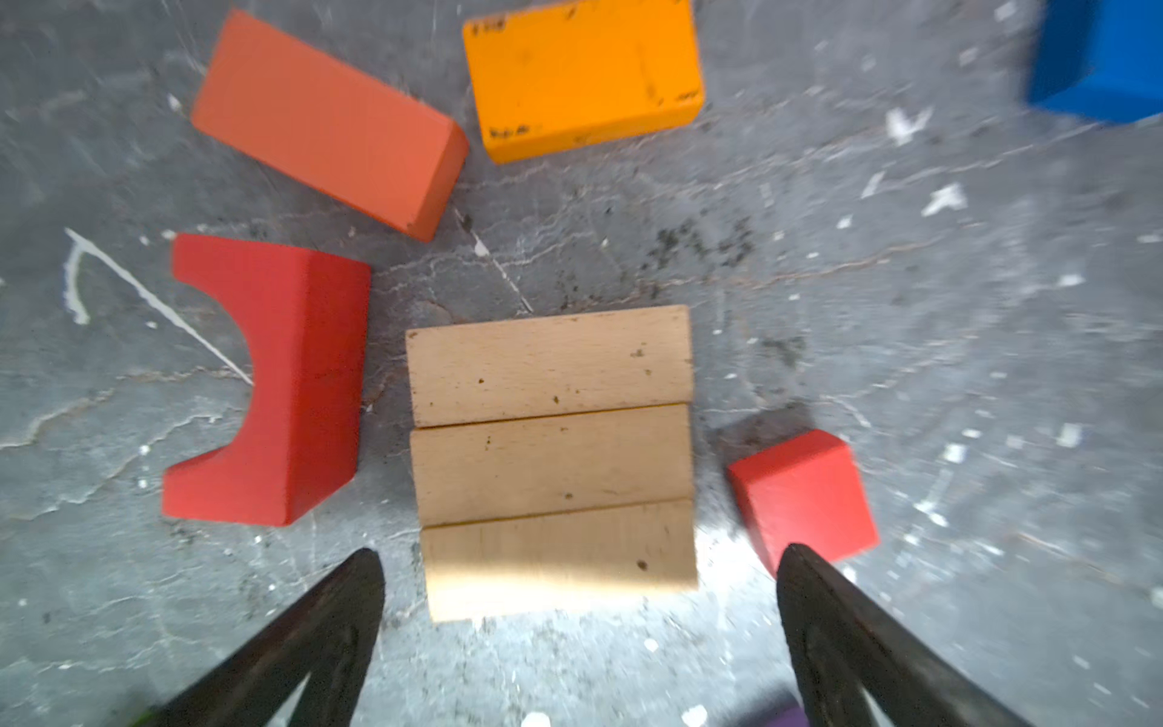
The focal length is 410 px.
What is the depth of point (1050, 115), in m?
0.120
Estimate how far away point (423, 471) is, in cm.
11.1
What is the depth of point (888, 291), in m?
0.123
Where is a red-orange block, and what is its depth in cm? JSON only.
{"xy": [292, 107], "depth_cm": 10.1}
